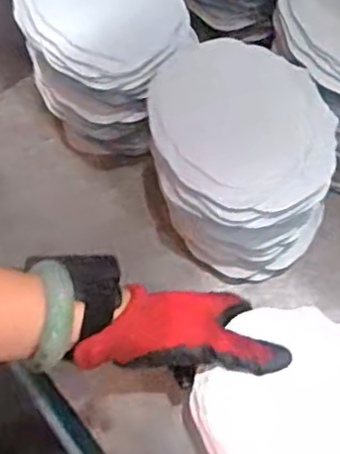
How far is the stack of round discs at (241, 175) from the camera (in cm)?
61.6
